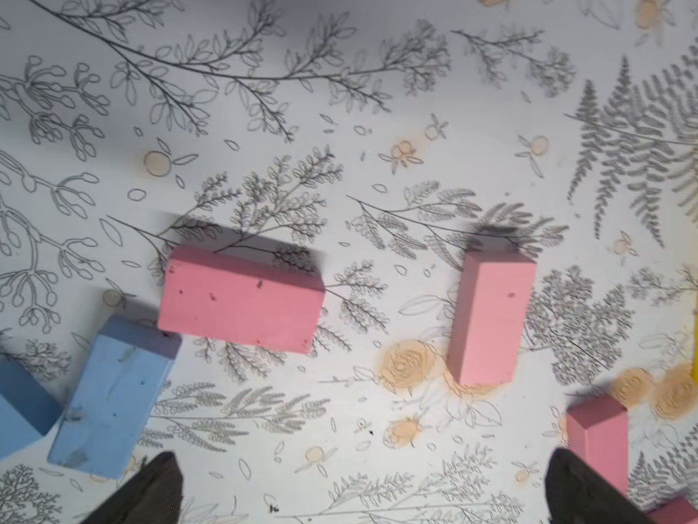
> Sliding the pink block located at (233, 300) toward the pink brick located at (595, 420)? Push it left or right, as the camera sees it?
right
> If the pink brick located at (595, 420) is nudged a bit to the left in the camera view, does the horizontal gap between it and the pink block located at (233, 300) shrink?
yes
